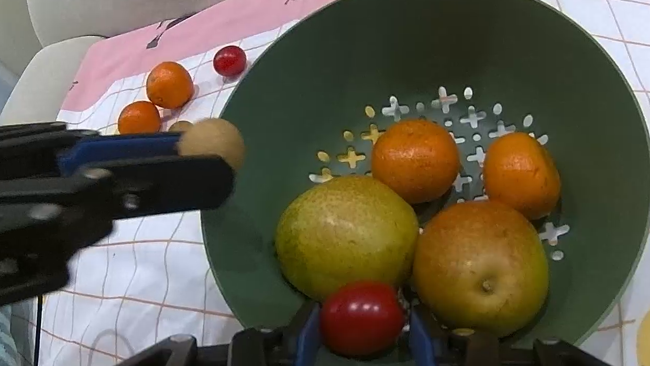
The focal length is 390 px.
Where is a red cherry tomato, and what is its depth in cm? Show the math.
Position in the image: (362, 325)
Edge pixels: (362, 282), (362, 358)
Apparent size = 358 − 282 = 76 px
Actual size ≈ 2.7 cm
Distance = focal length × actual size ÷ apparent size = 390 × 2.7 ÷ 76 = 13.9 cm
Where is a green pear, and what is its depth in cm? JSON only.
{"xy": [346, 234], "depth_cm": 16.9}
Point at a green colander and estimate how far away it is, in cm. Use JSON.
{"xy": [628, 160], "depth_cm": 12.9}
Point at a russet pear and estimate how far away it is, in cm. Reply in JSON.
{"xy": [479, 268], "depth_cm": 13.8}
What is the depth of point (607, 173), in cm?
14.4
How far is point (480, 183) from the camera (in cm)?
21.6
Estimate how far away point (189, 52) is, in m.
0.378
